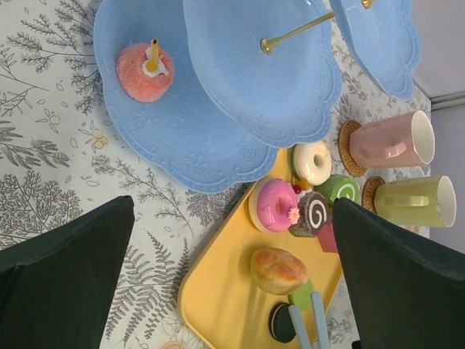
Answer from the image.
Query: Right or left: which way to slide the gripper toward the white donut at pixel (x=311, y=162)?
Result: Right.
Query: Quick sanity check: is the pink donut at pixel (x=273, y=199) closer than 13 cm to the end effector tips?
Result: No.
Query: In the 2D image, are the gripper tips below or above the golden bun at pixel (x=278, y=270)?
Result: Above.
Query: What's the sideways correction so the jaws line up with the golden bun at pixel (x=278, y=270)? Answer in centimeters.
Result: Right by 4.6 cm.
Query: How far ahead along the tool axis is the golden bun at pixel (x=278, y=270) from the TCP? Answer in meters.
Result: ~0.069 m.
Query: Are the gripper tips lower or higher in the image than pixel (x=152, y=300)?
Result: Higher.
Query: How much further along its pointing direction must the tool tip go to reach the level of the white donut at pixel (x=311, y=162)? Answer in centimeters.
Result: ~21.8 cm.
